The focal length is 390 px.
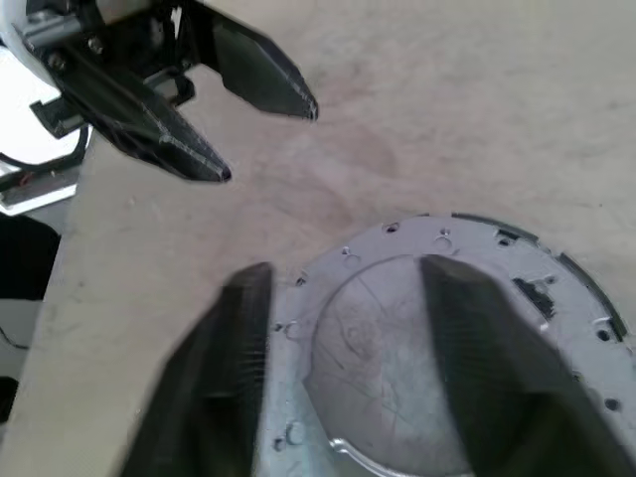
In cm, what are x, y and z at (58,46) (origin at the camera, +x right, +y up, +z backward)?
(-8.4, 6.3, -12.7)

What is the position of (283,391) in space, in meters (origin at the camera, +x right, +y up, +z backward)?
(-0.008, -0.038, -0.097)

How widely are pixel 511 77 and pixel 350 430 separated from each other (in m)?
0.223

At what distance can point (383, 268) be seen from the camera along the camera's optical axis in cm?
10.4

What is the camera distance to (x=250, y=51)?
0.475 feet

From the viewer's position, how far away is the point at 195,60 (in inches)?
6.54

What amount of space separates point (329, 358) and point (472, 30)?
10.62 inches

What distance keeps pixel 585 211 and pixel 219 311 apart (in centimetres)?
15.5

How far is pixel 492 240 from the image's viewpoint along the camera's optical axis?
0.342 feet

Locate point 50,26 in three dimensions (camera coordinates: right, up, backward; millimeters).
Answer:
(-86, 69, -126)

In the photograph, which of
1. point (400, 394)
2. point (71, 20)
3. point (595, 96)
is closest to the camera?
point (400, 394)

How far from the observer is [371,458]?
8.2 centimetres

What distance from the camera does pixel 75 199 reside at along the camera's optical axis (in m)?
0.257

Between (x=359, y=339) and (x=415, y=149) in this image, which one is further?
(x=415, y=149)

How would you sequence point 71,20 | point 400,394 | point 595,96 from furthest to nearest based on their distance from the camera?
point 595,96, point 71,20, point 400,394

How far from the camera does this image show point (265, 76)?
14.5 centimetres

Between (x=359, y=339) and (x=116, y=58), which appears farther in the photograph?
(x=116, y=58)

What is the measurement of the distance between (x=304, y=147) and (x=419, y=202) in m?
0.080

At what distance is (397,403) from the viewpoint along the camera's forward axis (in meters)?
0.085

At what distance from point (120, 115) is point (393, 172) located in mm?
129

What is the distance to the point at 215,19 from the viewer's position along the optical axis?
5.91 inches

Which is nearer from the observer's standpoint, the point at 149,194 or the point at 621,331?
the point at 621,331

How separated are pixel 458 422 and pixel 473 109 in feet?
0.608
